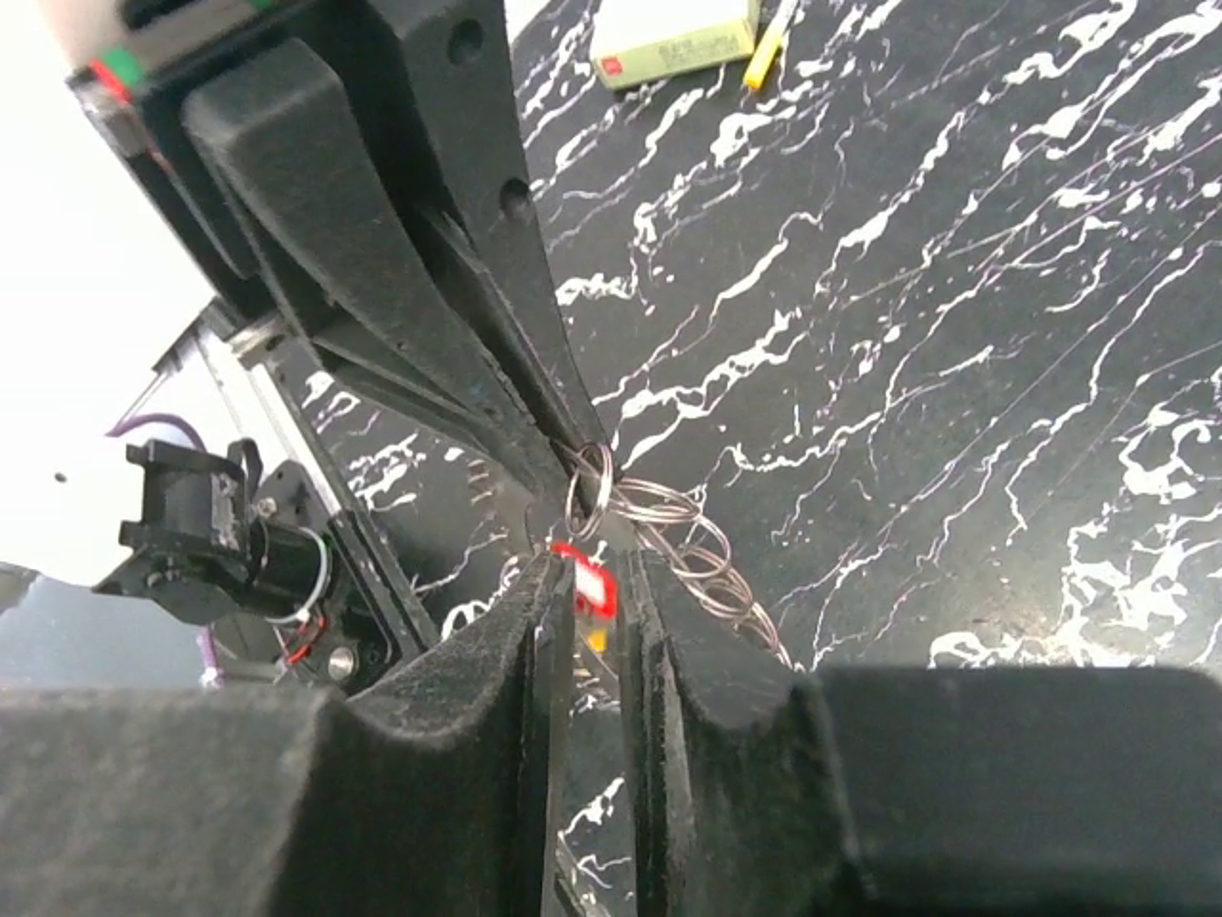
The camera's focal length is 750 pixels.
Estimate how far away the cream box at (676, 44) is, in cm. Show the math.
Real size ≈ 11.6 cm
Edge pixels: (590, 44), (757, 44)
Size in pixels = 757 − 590 = 167 px
Distance = focal length × real size ÷ size in pixels = 750 × 11.6 ÷ 167 = 52.1 cm
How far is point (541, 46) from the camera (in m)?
0.61
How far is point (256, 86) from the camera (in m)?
0.11
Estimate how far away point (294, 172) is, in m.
0.12
